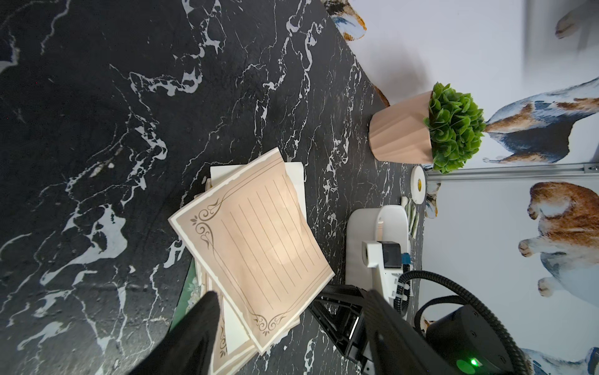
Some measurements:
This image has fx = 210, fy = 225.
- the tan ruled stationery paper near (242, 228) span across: 118 mm
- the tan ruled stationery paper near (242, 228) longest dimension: 175 mm
